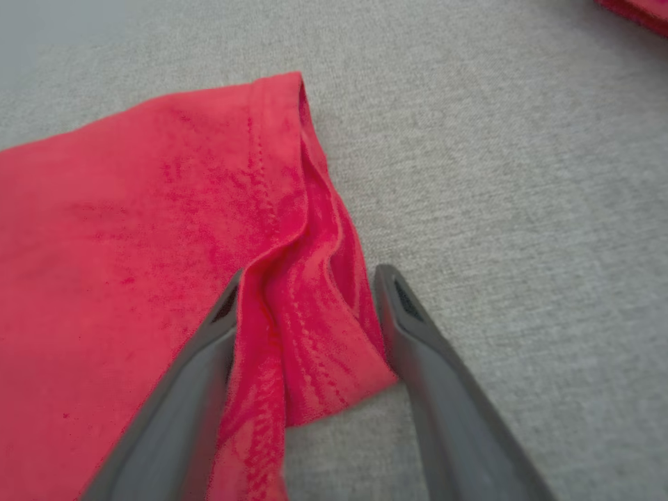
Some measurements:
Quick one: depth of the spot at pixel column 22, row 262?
Somewhere near 10 centimeters.

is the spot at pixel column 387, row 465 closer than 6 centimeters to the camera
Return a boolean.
false

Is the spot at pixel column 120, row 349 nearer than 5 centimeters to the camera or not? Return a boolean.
false

